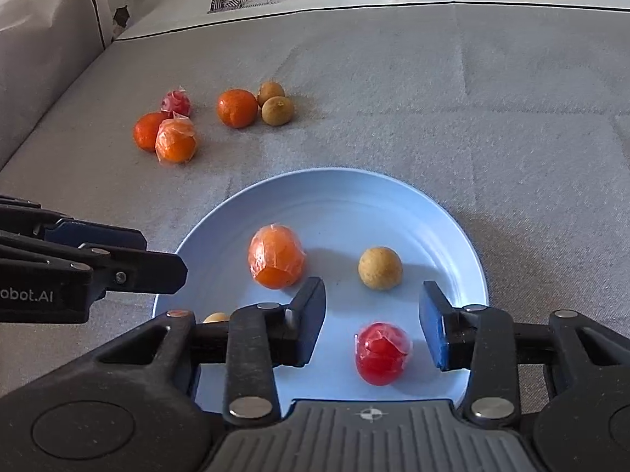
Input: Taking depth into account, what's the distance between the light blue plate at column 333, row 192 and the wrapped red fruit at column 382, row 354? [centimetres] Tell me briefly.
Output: Roughly 12.4 cm in a straight line.
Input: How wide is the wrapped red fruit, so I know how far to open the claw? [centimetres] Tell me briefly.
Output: I'd say 2.8 cm.
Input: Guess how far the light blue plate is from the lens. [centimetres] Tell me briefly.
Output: Close to 28.4 cm.
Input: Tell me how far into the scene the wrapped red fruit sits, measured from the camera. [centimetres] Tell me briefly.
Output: I'd say 19.7 cm.
